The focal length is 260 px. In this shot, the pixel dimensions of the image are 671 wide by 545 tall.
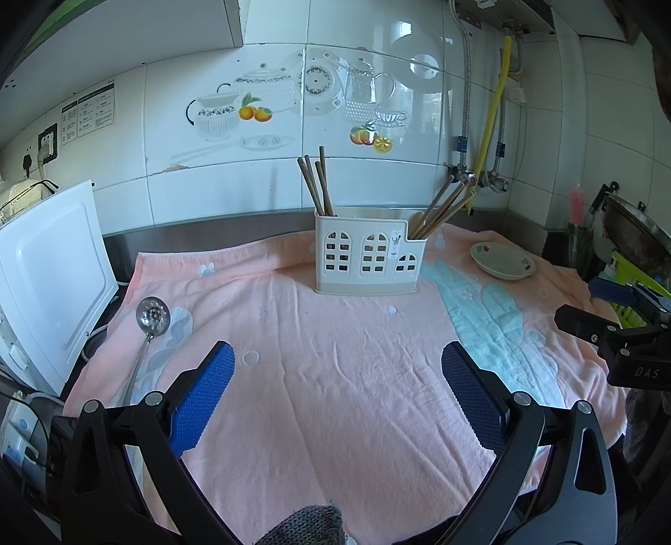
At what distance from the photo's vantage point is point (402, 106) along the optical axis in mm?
473

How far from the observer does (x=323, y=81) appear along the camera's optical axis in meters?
0.408

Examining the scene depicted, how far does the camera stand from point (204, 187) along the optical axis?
1.465ft

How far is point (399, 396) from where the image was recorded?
27.5cm

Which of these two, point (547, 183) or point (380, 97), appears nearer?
point (380, 97)

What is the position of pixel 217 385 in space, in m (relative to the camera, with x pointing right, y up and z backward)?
(-0.051, -0.048, -0.092)

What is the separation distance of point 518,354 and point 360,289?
297 mm

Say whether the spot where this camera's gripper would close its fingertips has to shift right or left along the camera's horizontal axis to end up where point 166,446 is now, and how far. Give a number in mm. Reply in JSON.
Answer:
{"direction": "left", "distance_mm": 46}

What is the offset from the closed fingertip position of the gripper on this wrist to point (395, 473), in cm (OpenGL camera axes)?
(5.5, -16.2, -5.8)

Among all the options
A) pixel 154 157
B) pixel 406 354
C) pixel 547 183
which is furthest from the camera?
pixel 547 183

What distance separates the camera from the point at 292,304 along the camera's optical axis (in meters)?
0.422

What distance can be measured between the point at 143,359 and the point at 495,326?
563 millimetres

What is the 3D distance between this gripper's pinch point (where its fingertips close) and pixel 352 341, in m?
0.237

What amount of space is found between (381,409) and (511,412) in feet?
0.749

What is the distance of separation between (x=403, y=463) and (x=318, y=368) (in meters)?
0.159

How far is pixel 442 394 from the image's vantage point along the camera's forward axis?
0.273 meters

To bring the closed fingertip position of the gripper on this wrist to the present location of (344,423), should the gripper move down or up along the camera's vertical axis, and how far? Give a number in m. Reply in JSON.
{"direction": "down", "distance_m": 0.129}

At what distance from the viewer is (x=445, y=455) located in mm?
201

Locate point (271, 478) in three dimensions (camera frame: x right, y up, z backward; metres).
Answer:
(-0.063, -0.195, -0.179)

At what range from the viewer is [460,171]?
55.2cm

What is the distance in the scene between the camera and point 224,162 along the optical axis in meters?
0.436

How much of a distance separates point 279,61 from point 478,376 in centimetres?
54.9

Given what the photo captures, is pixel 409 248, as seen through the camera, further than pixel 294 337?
Yes

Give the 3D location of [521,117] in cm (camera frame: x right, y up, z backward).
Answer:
(56.6, 47.6, -54.2)

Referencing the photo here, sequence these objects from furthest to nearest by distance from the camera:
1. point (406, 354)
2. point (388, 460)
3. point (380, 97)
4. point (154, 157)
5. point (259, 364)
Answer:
point (380, 97), point (154, 157), point (406, 354), point (259, 364), point (388, 460)

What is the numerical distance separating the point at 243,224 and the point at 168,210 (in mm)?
173

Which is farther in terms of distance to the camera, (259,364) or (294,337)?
(294,337)
